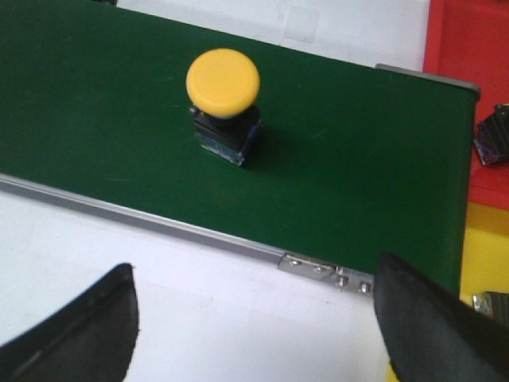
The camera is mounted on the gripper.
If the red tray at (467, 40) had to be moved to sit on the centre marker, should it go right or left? Left
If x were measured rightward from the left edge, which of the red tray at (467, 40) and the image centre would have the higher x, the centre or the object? The object
